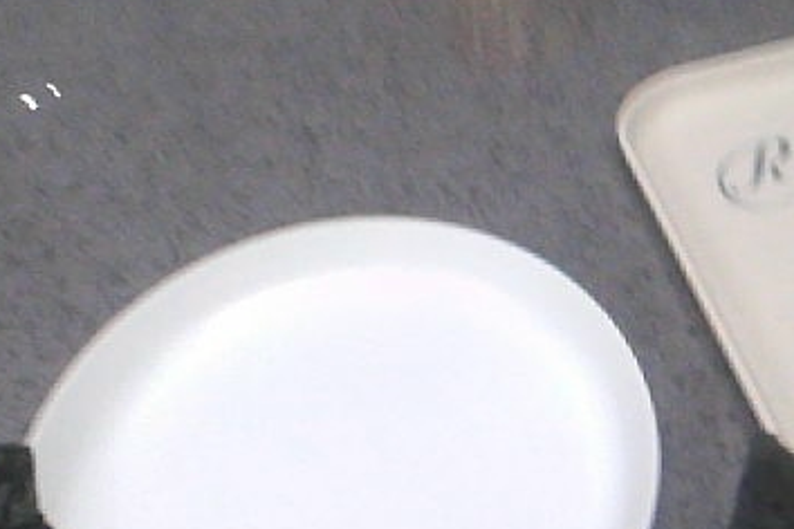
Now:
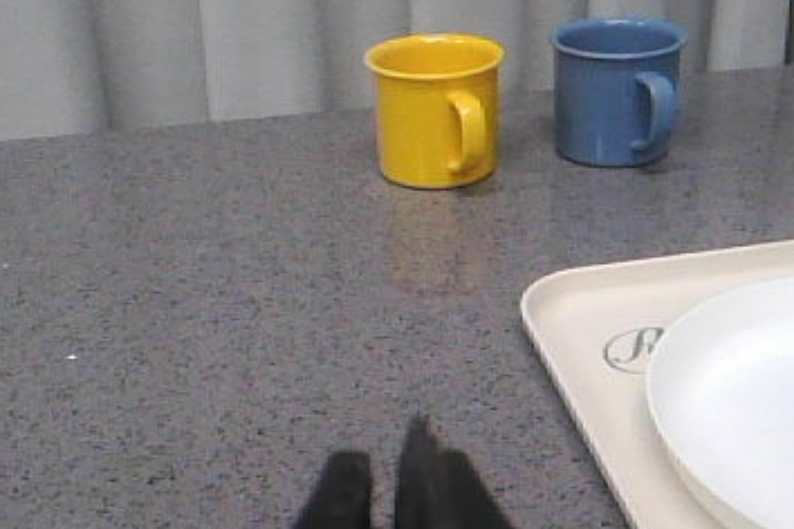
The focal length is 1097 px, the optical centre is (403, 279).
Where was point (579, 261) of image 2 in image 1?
[683, 48]
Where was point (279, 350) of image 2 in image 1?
[344, 201]
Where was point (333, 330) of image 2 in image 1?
[402, 168]
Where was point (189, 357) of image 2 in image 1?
[245, 217]
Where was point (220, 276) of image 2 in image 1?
[268, 99]
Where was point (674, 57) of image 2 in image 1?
out of view
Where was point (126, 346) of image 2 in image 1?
[174, 206]
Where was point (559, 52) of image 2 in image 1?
out of view
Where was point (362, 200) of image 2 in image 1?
out of view
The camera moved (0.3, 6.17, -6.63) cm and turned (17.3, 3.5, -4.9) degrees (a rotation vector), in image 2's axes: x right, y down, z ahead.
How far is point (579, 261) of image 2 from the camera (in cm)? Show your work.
In image 1: (683, 48)
Lens distortion: small
Without the rotation = (683, 48) rotated by (-17.3, -3.5, 4.9) degrees = (613, 405)
Disparity in y = 405 - 261 = 144 px
Pixels from centre = 405 - 279 = 126 px
Depth = (focal length * move down - pixels from centre * move ahead) / disparity = (1097 * 6.17 - 126 * (-6.63)) / 144 = (6768.49 - (-835.38)) / 144 = 7603.87 / 144 = 52.8 cm
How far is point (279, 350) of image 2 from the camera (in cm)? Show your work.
In image 1: (344, 201)
Lens distortion: small
Without the rotation = (344, 201) rotated by (-17.3, -3.5, 4.9) degrees = (266, 529)
Disparity in y = 529 - 350 = 179 px
Pixels from centre = 529 - 279 = 250 px
Depth = (focal length * move down - pixels from centre * move ahead) / disparity = (1097 * 6.17 - 250 * (-6.63)) / 179 = (6768.49 - (-1657.5)) / 179 = 8425.99 / 179 = 47.1 cm
